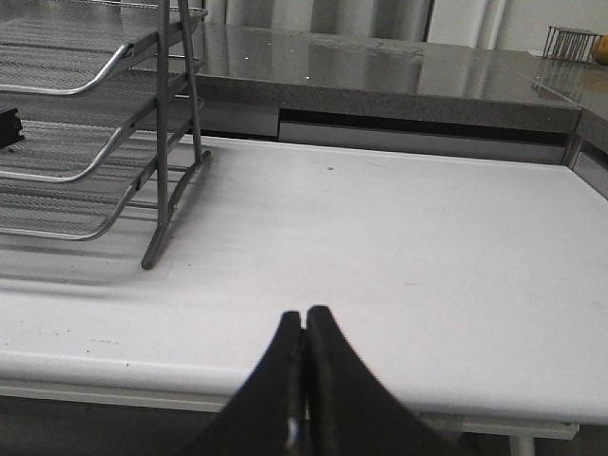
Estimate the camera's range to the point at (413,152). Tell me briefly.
29.1 in or so.
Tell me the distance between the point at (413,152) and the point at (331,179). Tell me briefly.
About 7.0 in.
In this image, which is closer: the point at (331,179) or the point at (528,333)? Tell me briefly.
The point at (528,333), it seems.
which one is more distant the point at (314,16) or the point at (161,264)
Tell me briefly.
The point at (314,16) is further away.
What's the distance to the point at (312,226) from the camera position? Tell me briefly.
Roughly 20.5 in from the viewpoint.
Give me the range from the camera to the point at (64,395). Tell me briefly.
It's about 13.2 in away.
